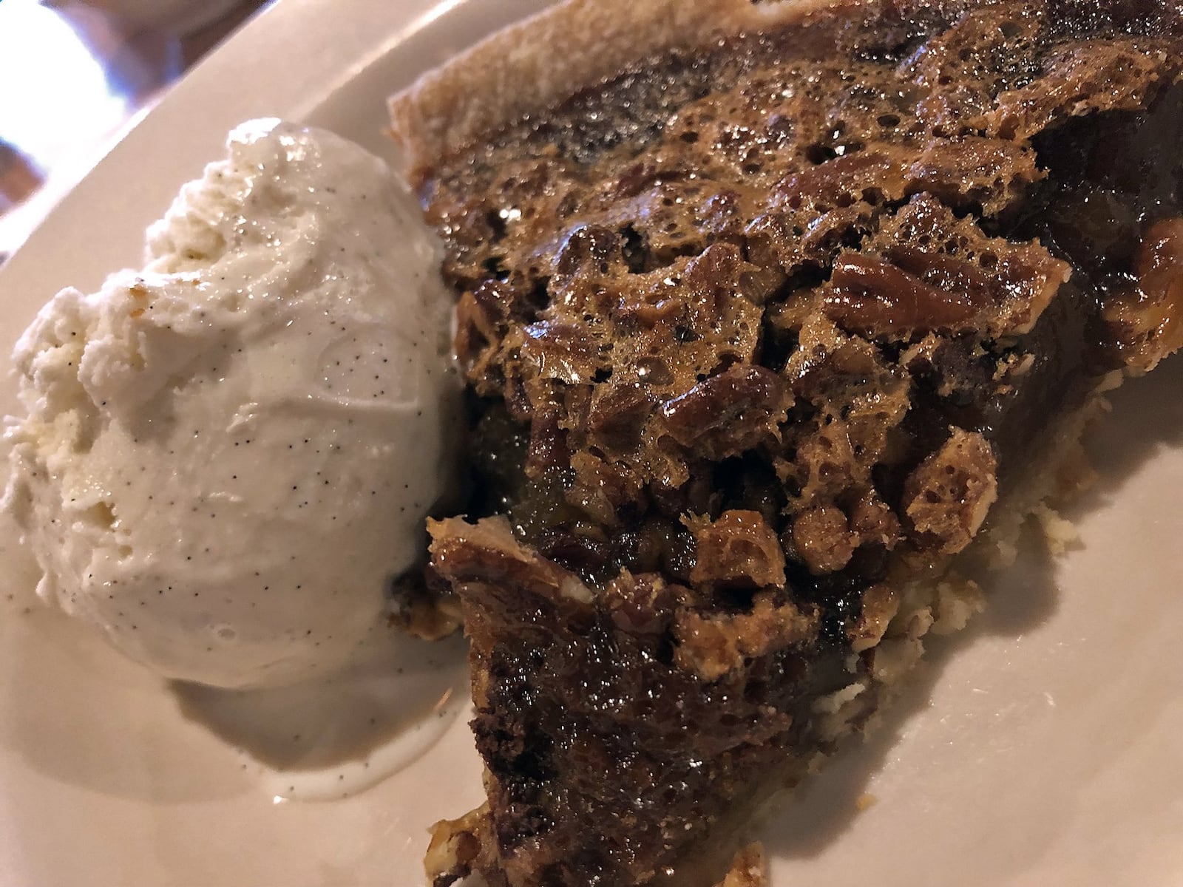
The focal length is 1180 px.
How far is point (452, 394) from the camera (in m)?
0.17
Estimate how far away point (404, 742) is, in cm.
16.8
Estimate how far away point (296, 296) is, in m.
0.15
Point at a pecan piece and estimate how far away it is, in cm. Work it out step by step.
Position in the image: (891, 301)
Endpoints: (829, 289), (974, 316)
Size in pixels = sqrt((974 - 829)**2 + (316 - 289)**2) = 147 px
Physical size ~ 1.6 cm
Distance = focal length * physical size / size in pixels = 1180 * 1.6 / 147 = 12.8 cm
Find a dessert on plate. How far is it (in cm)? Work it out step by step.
Position in the image: (242, 417)
Endpoints: (161, 673), (341, 139)
Size in pixels = sqrt((341 - 161)**2 + (673 - 139)**2) = 564 px
Physical size ~ 7.3 cm
Distance = focal length * physical size / size in pixels = 1180 * 7.3 / 564 = 15.3 cm
